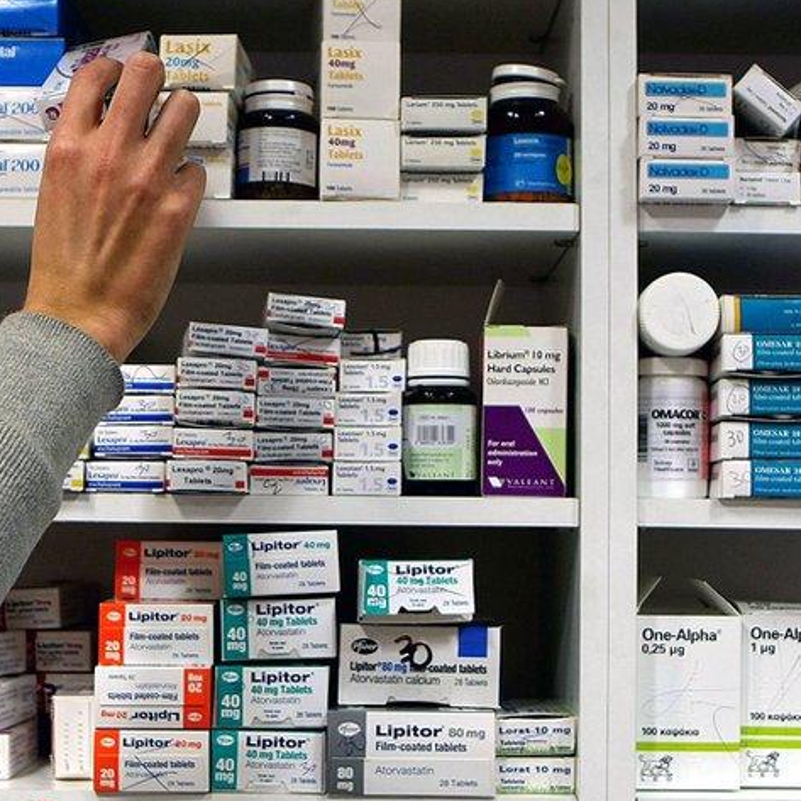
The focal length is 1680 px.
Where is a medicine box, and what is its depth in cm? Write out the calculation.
Pixel: (795, 695)
Edges: (793, 603), (796, 786)
Apparent span = sqrt((796 - 793)^2 + (786 - 603)^2) = 183 px
True span ≈ 13.5 cm
Distance from the camera = focal length * true span / apparent span = 1680 * 13.5 / 183 = 123.9 cm
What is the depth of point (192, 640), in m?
1.210
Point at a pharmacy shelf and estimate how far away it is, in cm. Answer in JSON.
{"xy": [124, 507], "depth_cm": 122.6}
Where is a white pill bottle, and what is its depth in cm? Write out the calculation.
Pixel: (673, 427)
Edges: (673, 358), (674, 497)
Apparent span = sqrt((674 - 673)^2 + (497 - 358)^2) = 139 px
True span ≈ 10.3 cm
Distance from the camera = focal length * true span / apparent span = 1680 * 10.3 / 139 = 124.5 cm
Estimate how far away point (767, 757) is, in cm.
123.3
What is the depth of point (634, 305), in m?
1.224
